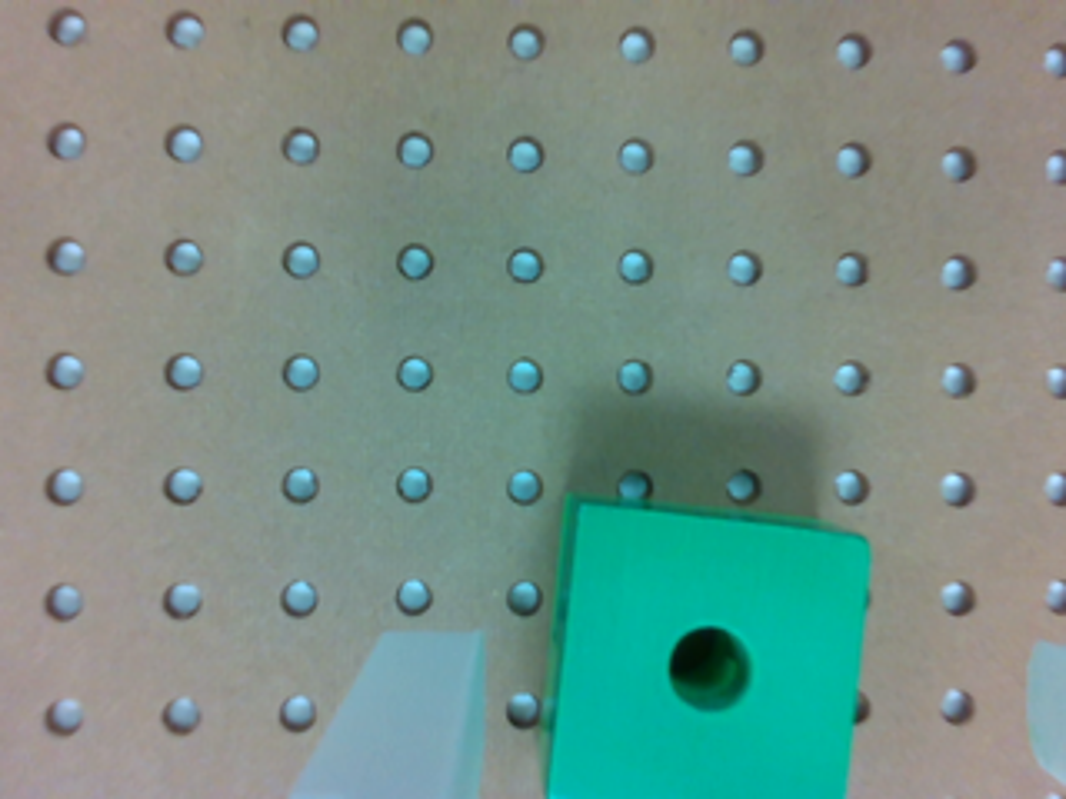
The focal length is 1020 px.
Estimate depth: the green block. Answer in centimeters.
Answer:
Estimated at 23.2 centimetres.
